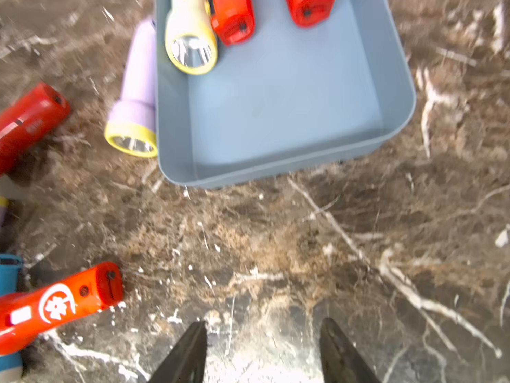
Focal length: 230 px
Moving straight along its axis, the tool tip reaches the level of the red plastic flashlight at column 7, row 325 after 6.5 centimetres.
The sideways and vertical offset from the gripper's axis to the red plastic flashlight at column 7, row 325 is 21.6 centimetres to the left and 8.6 centimetres down.
